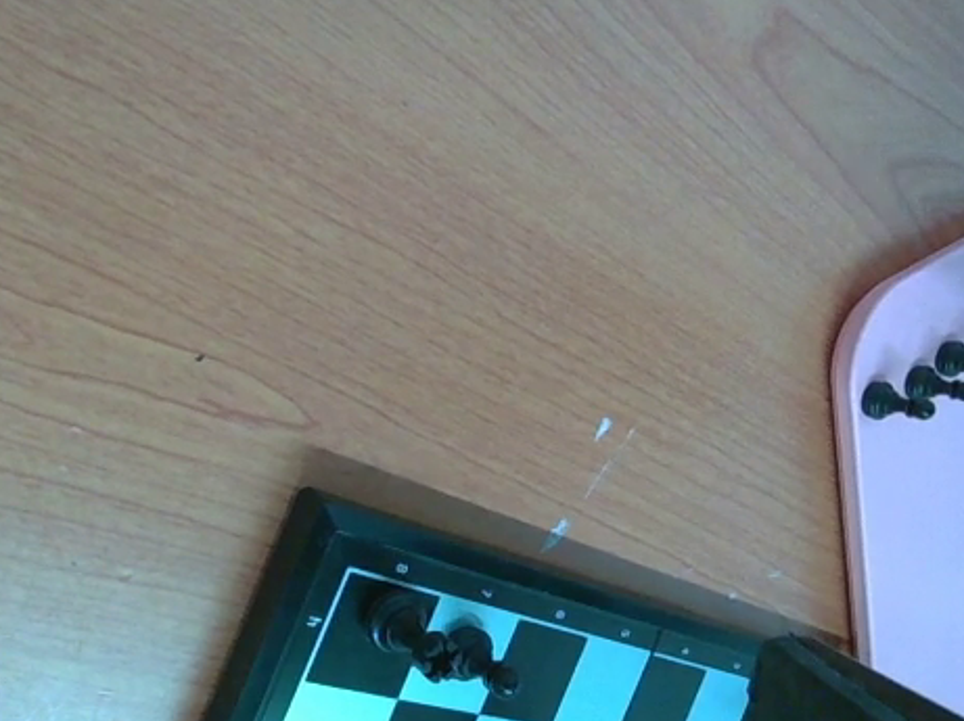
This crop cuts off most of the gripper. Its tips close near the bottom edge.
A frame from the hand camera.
Q: Along the approach axis only, how far from the fingertips to the black pawn at pixel x=925, y=383?
A: 23.6 centimeters.
Q: How much left-right adjustment before the fingers are lined up with the black pawn at pixel x=925, y=383?
A: Right by 22.9 centimeters.
Q: quick check: the pink tray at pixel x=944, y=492 left or right of the tool tip
A: Right.
